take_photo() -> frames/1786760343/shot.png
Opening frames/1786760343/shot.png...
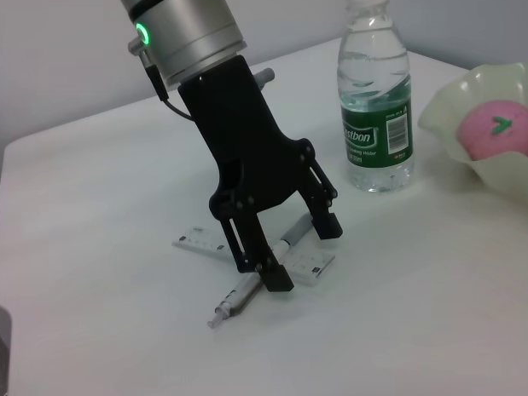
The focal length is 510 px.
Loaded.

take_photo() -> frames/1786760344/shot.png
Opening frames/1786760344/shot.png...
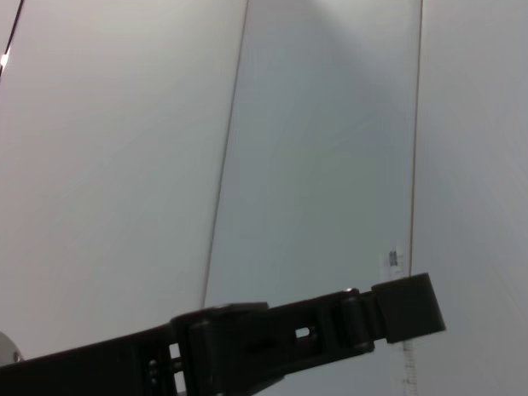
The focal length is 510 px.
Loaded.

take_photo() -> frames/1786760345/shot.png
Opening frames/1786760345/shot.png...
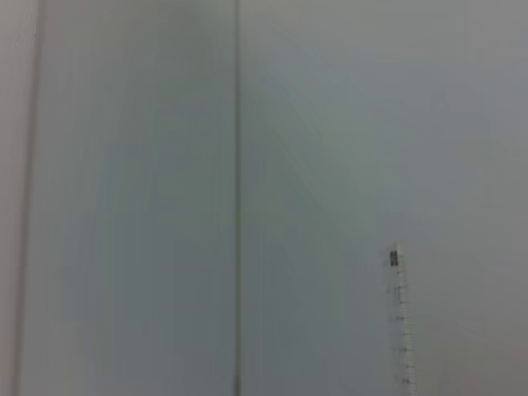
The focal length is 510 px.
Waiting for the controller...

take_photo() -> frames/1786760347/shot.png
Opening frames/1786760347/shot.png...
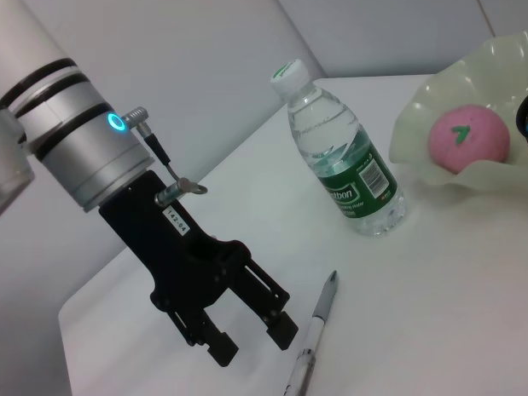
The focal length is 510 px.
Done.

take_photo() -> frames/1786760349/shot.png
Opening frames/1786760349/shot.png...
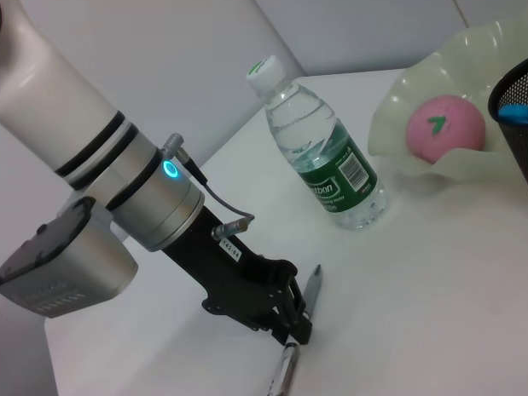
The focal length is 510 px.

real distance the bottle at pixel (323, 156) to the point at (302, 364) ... 6.8 in
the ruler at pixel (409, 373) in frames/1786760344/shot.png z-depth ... 20.5 in
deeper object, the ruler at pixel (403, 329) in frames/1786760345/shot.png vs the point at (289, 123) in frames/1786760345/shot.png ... the point at (289, 123) in frames/1786760345/shot.png
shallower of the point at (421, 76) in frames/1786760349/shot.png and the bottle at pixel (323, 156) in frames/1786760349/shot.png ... the bottle at pixel (323, 156) in frames/1786760349/shot.png
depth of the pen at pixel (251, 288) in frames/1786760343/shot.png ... 15.0 in
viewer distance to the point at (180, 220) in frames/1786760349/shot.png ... 13.8 in
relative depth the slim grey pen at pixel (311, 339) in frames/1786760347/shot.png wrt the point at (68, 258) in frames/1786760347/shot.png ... -16.5 in
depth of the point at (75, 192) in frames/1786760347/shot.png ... 13.8 in
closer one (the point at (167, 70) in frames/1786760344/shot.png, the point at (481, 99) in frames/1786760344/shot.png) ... the point at (481, 99) in frames/1786760344/shot.png
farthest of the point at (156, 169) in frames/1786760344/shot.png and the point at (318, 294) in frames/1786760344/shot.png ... the point at (156, 169) in frames/1786760344/shot.png
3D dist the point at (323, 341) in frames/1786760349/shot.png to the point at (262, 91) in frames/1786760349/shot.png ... 8.3 in
